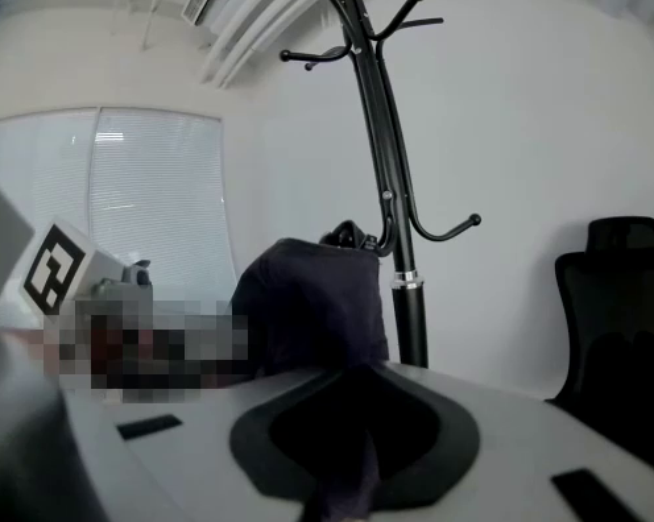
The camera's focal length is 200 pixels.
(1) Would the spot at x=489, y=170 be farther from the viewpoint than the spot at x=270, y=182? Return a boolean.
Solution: False
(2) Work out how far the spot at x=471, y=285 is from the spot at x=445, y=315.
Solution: 7.7 inches
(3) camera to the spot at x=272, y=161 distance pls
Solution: 57.1 inches
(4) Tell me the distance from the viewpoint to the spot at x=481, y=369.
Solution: 28.0 inches
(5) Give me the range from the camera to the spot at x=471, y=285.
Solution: 28.1 inches
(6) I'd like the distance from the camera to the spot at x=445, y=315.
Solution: 32.0 inches
